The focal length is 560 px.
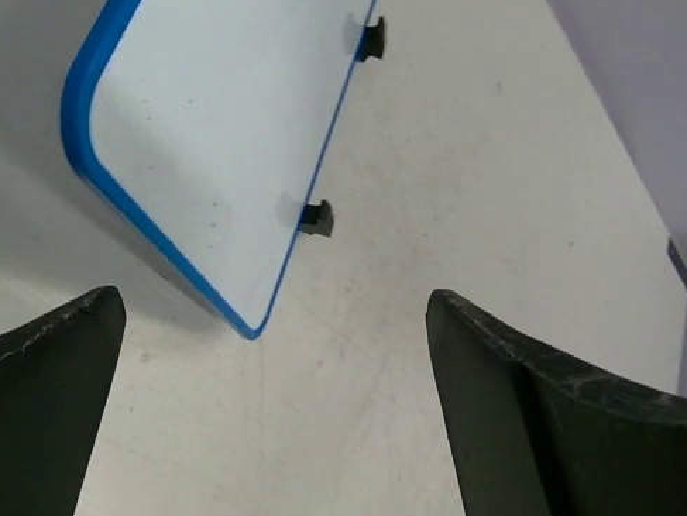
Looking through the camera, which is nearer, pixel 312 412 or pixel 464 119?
pixel 312 412

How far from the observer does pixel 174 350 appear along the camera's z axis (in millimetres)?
297

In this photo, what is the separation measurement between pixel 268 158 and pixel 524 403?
0.192 meters

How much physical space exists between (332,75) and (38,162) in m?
0.174

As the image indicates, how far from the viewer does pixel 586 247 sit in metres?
0.678

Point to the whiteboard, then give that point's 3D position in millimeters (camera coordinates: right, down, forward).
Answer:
(233, 90), at (-41, -62, 202)

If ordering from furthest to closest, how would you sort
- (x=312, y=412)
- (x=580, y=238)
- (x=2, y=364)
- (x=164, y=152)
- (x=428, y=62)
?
(x=580, y=238) > (x=428, y=62) > (x=312, y=412) > (x=164, y=152) > (x=2, y=364)

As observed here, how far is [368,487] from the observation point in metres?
0.399

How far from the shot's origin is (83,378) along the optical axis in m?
0.121

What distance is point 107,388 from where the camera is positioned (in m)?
0.138

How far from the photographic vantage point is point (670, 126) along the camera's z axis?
736 mm

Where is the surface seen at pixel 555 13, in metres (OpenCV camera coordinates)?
(0.246, -0.286, 0.657)

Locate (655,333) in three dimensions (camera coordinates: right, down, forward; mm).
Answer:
(437, 106, 821)

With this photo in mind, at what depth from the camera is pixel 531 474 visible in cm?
8.8

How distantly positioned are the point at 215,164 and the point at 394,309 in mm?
253

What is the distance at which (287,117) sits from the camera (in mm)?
269

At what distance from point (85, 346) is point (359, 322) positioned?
0.946ft

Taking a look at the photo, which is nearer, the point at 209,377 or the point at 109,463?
the point at 109,463
